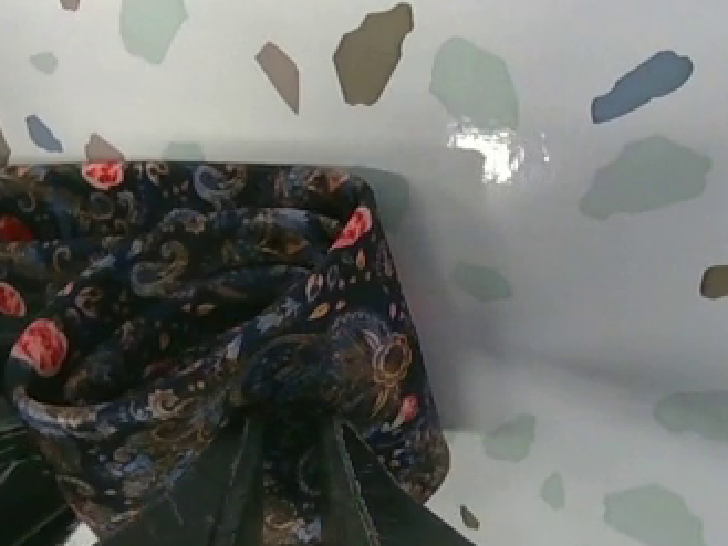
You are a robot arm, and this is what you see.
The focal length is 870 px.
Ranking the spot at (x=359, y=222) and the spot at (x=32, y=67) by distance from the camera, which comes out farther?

spot at (x=32, y=67)

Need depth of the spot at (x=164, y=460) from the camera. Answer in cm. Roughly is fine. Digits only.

14

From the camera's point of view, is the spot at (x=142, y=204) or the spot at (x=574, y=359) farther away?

spot at (x=142, y=204)

